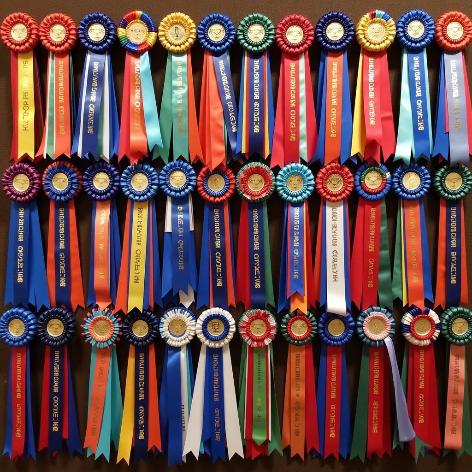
Tell me if the ribbon rosette with two streamers seen at (214, 391) is beyond 1500 millimeters from the camera. Return a boolean.
Answer:
false
At what distance from the camera does the blue rosette seen at (415, 30) appear?
Answer:
878 millimeters
What's the distance from my viewpoint to the teal rosette seen at (295, 182)?
Answer:
901 millimeters
The award rosette seen at (176, 381) — depth?
Answer:
923 millimeters
